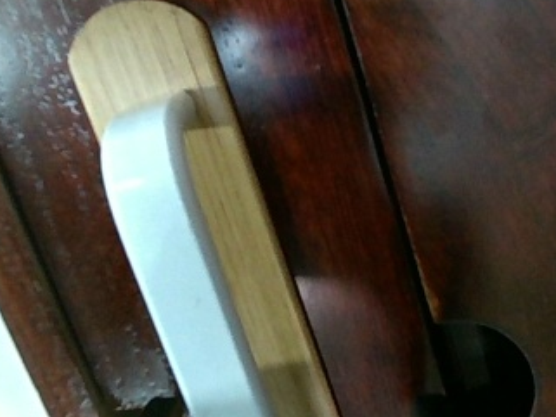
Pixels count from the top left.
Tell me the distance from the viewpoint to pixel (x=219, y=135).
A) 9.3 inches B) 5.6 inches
B

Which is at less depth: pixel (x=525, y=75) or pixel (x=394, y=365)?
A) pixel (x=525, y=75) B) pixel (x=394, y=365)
A

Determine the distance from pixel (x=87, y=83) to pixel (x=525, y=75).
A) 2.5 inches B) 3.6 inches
B

